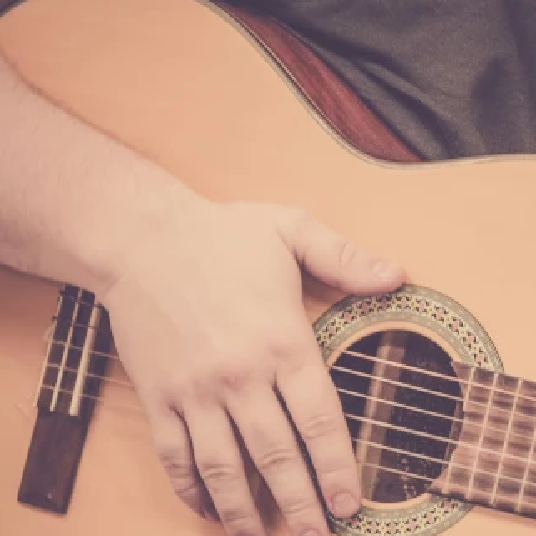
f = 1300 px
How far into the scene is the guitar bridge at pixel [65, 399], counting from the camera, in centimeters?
78.6
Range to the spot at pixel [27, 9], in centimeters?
82.7
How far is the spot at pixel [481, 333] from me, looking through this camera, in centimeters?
72.5
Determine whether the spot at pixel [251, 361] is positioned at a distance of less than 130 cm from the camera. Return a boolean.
true
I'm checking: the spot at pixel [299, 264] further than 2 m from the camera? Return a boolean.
false
